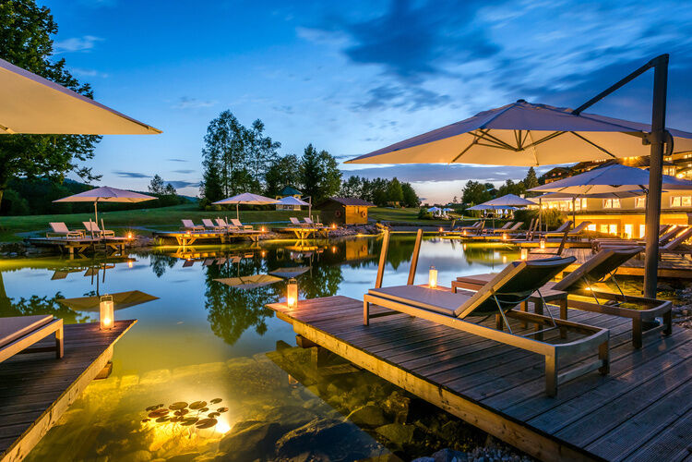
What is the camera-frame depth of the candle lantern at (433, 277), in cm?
537.5
